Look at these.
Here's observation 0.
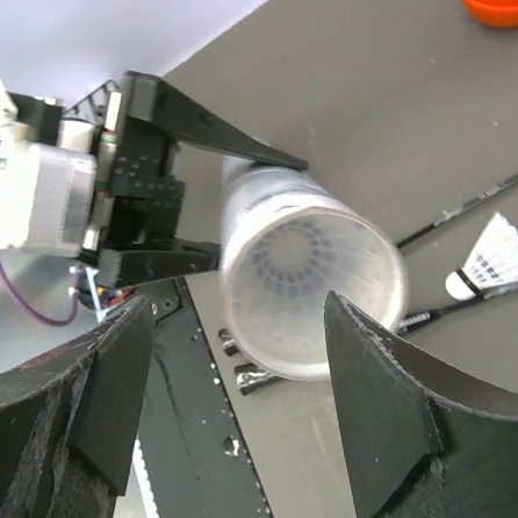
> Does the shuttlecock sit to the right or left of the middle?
right
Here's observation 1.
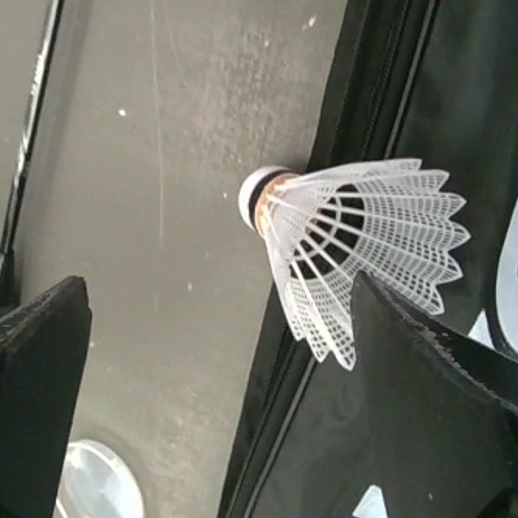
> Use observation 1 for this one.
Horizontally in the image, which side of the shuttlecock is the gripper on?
left
